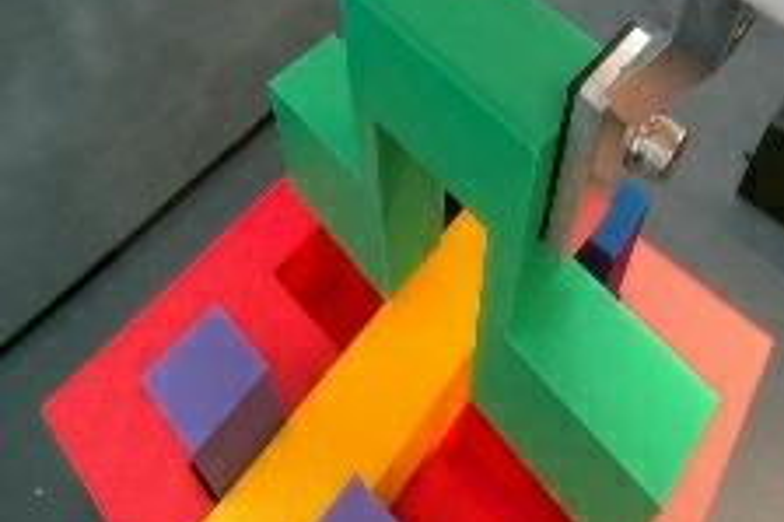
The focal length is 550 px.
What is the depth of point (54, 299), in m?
0.313
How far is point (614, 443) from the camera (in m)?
0.145
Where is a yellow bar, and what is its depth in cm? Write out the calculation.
Position in the image: (397, 390)
Endpoints: (307, 404), (411, 476)
Span in pixels = sqrt((411 - 307)^2 + (476 - 404)^2) = 126 px
Real span ≈ 4.5 cm
Distance = focal length * real span / span in pixels = 550 * 4.5 / 126 = 19.6 cm
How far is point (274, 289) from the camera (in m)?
0.259
